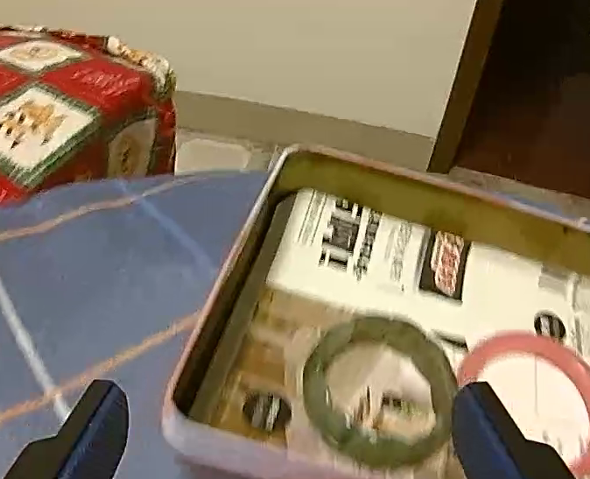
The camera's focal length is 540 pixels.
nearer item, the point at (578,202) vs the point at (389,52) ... The point at (389,52)
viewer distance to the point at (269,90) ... 1.4 metres
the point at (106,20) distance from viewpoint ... 1.3 metres
